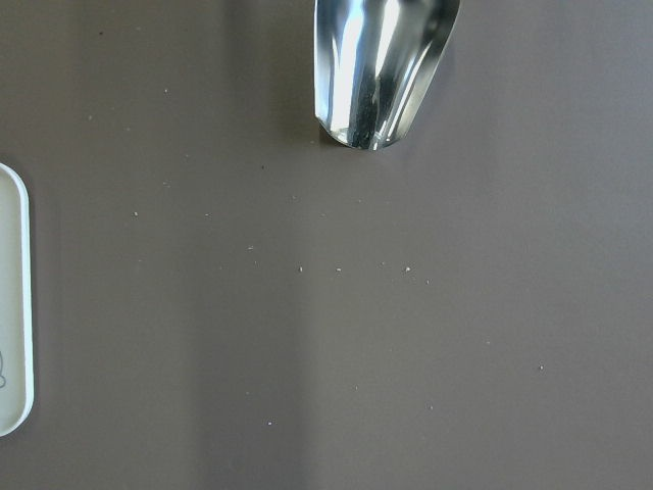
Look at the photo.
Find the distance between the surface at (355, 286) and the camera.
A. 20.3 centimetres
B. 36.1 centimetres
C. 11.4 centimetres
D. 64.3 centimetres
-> B
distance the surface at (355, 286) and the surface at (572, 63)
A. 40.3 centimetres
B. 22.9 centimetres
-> B
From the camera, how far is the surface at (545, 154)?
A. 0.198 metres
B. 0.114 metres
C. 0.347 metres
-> C
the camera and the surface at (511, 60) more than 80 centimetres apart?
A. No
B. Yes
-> A
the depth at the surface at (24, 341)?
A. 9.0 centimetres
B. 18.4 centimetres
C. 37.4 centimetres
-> C
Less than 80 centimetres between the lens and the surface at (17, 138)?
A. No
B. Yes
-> B
